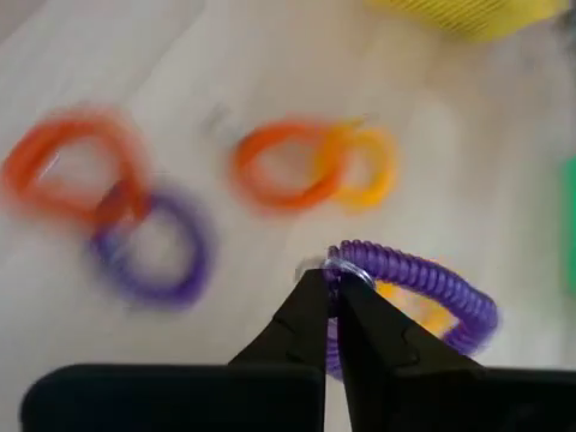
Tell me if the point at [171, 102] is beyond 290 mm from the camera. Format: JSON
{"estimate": false}
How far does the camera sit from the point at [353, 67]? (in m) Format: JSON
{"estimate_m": 0.226}
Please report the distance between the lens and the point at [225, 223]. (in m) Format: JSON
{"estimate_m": 0.164}
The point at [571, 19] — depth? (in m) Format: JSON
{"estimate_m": 0.409}
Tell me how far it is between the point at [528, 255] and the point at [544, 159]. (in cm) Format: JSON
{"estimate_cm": 9.2}
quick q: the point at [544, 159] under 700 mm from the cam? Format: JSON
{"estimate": true}
